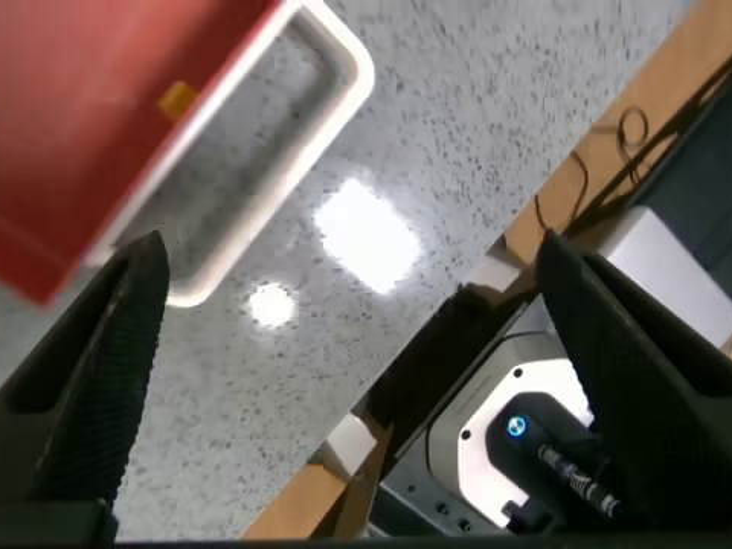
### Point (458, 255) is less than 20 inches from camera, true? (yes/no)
yes

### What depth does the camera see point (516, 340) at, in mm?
Approximately 386 millimetres.

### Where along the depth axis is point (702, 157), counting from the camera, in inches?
Estimated at 15.2 inches.

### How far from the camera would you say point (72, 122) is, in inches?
Roughly 8.4 inches.

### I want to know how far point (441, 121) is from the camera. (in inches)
About 11.0 inches from the camera.

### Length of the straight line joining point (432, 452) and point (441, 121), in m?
The distance is about 0.241 metres.

